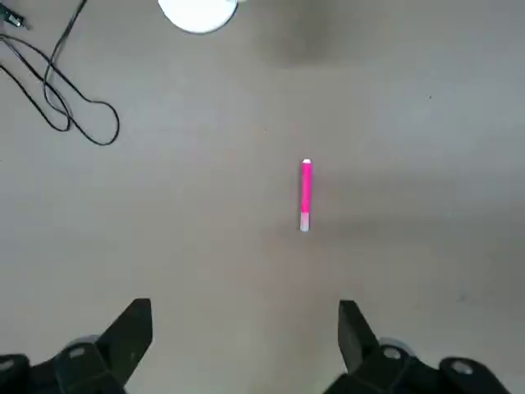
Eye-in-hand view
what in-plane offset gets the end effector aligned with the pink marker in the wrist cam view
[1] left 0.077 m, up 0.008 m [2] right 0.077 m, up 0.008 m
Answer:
[2]
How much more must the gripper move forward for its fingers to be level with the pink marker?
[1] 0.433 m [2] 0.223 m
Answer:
[1]
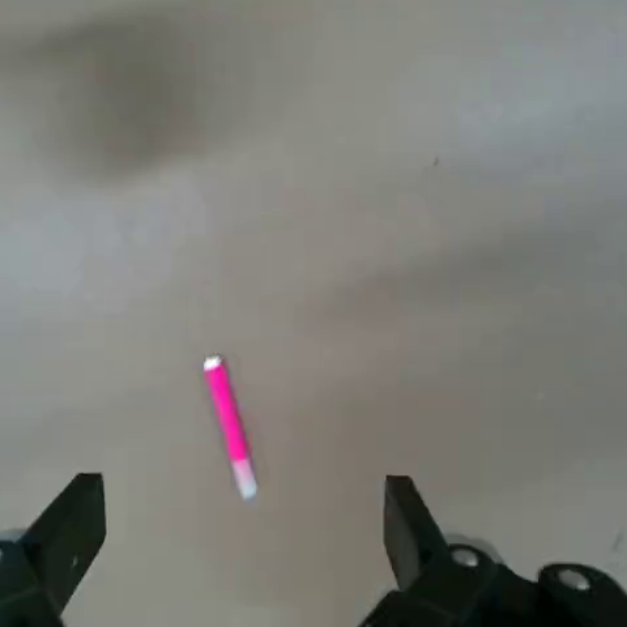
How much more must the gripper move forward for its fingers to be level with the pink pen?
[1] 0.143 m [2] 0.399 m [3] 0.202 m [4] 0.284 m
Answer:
[4]
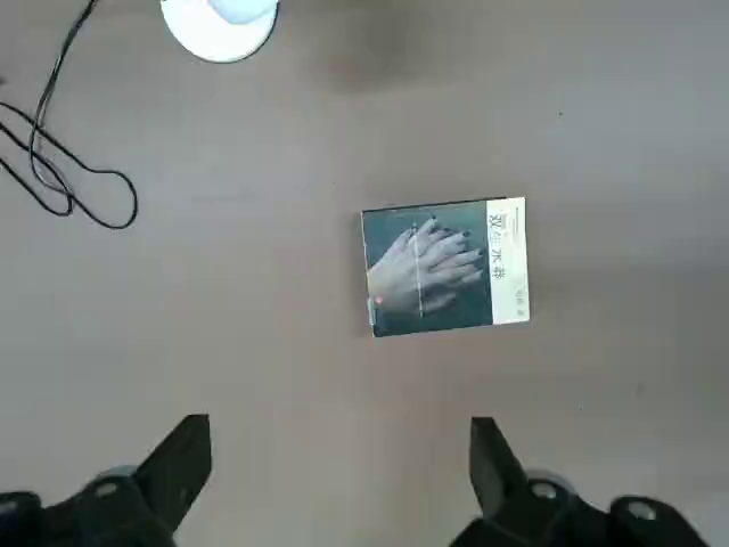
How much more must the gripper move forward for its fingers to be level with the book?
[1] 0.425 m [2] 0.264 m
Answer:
[1]
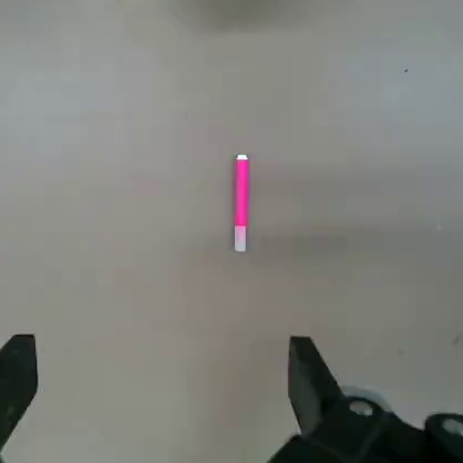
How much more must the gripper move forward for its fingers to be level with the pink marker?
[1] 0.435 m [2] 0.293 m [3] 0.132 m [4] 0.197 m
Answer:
[1]
